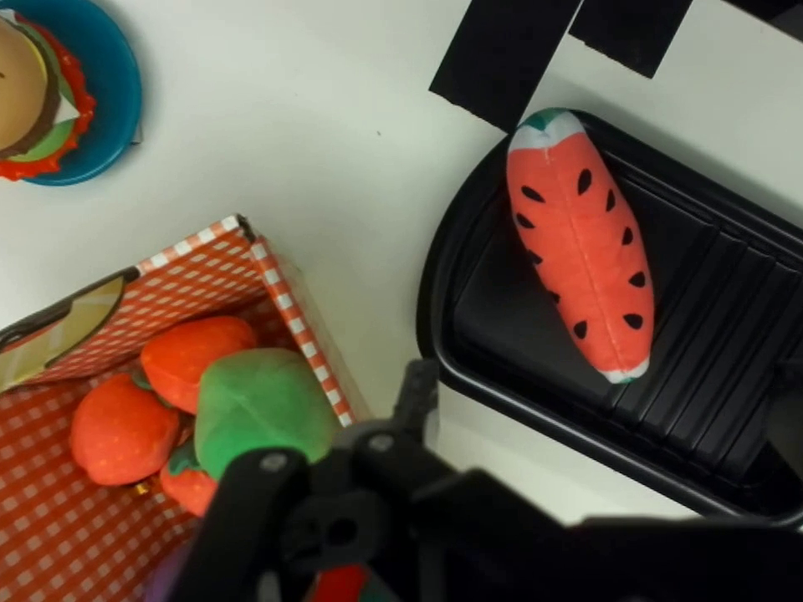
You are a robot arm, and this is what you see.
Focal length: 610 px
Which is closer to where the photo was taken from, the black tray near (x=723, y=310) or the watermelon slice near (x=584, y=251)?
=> The watermelon slice.
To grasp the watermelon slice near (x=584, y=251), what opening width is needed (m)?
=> 0.053 m.
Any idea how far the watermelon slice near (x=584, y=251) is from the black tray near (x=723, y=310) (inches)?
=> 4.1 in.
